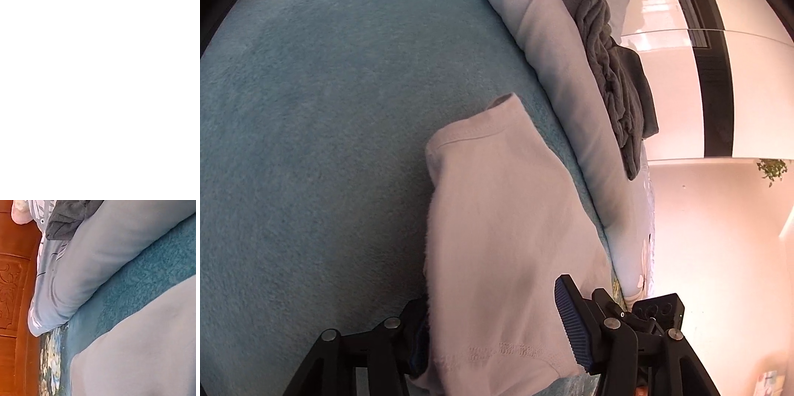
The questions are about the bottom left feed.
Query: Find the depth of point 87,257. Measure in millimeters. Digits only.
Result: 249
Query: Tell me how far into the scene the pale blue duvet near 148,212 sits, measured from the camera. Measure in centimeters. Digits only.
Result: 16.3
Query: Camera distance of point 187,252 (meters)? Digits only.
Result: 0.151
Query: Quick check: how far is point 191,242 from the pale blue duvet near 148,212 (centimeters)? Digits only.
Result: 4.3
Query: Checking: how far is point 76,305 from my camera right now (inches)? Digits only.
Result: 14.3
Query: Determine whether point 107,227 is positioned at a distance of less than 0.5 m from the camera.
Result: Yes.
